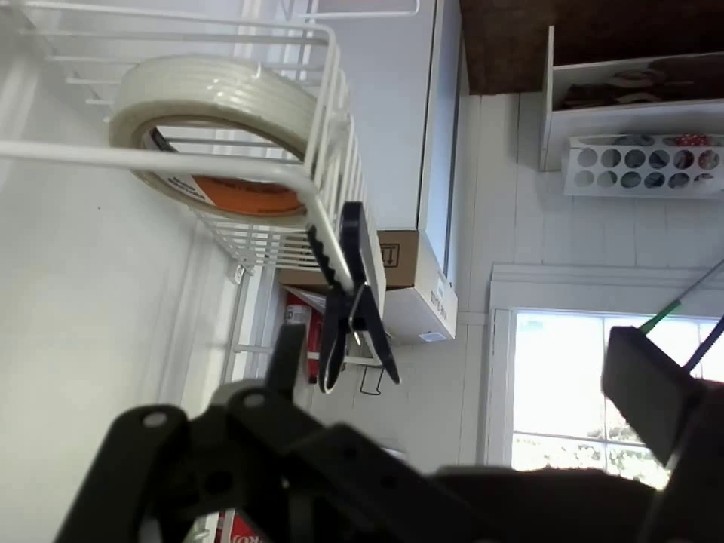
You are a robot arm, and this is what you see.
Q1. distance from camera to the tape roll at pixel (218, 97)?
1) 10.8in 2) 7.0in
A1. 2

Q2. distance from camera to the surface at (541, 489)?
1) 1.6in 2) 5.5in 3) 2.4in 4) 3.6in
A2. 4

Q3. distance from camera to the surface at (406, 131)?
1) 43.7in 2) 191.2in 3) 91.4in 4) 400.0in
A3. 1

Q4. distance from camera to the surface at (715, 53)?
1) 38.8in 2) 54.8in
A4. 2

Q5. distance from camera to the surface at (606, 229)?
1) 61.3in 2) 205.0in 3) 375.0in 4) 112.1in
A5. 1

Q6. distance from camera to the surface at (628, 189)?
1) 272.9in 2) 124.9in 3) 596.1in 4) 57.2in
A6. 4

